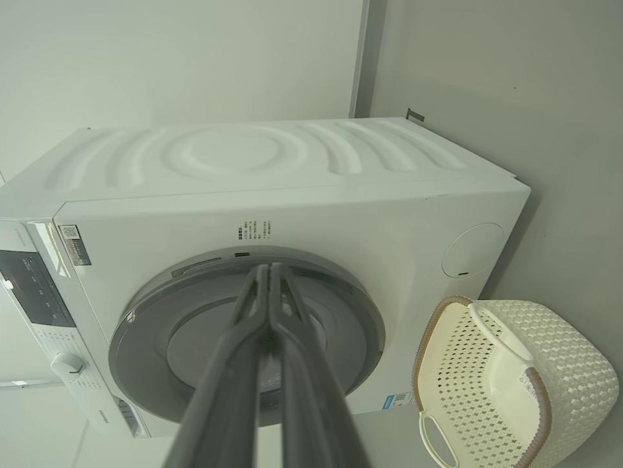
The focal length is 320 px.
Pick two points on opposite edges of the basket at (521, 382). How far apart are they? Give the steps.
Physical span ~ 30.8 cm
Edge pixels: (413, 382), (618, 382)
Span in pixels = 618 - 413 = 205 px
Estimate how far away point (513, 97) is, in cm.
53.2
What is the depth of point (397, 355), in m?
0.660
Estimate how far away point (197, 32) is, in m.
0.852
